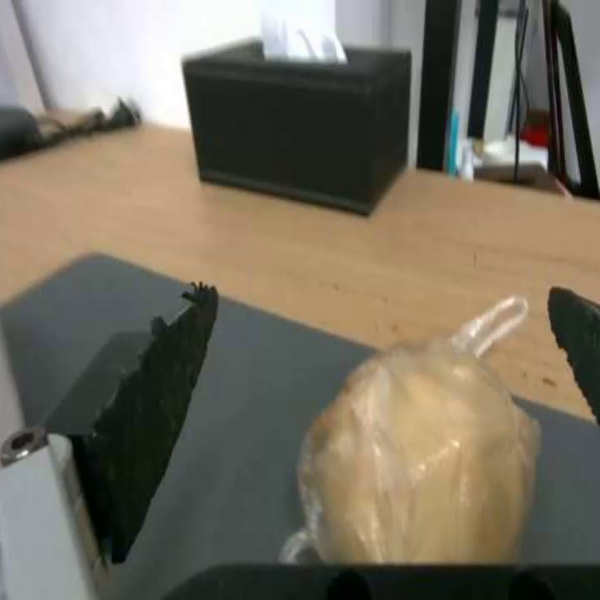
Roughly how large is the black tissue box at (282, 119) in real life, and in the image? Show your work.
Actual size: about 22.4 cm
Edge pixels: (188, 108), (408, 135)
Apparent size = sqrt((408 - 188)^2 + (135 - 108)^2) = 222 px
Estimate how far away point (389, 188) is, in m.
0.394
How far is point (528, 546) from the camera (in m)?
0.153
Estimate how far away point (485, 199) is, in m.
0.371
